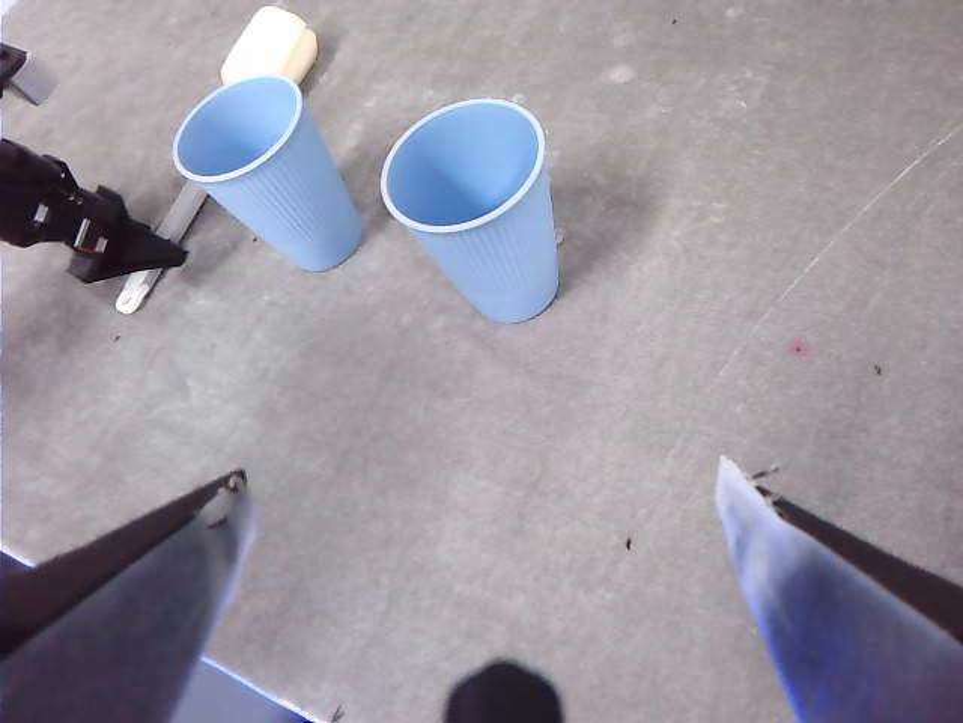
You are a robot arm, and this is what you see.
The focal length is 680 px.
Say whether the blue ribbed cup at (249, 143) is less than 6 inches from the pincer tips.
No.
